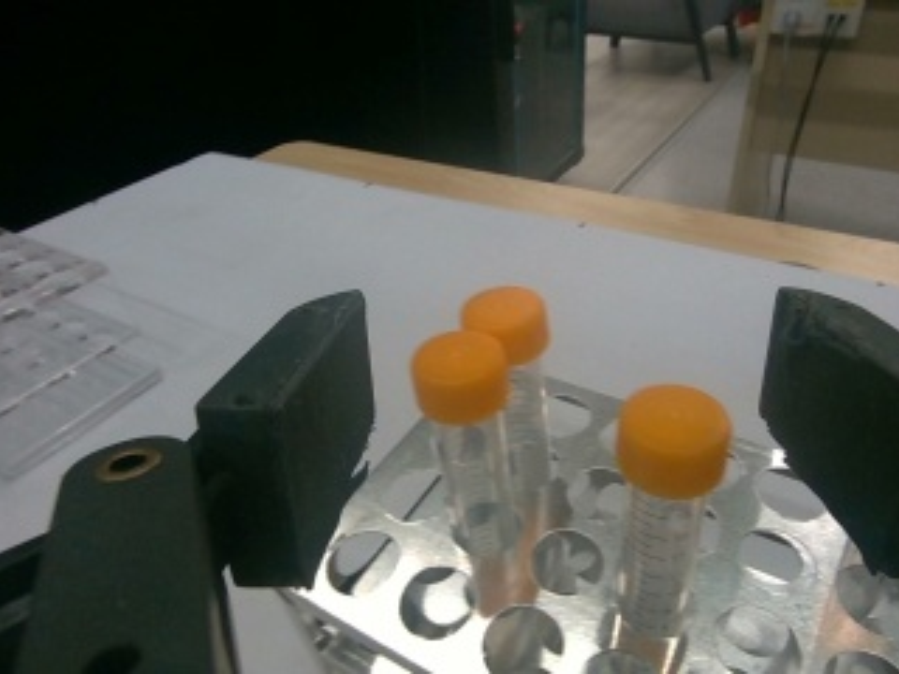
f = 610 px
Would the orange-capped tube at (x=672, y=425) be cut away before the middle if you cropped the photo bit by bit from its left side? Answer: no
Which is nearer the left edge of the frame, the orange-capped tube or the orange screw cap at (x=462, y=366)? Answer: the orange screw cap
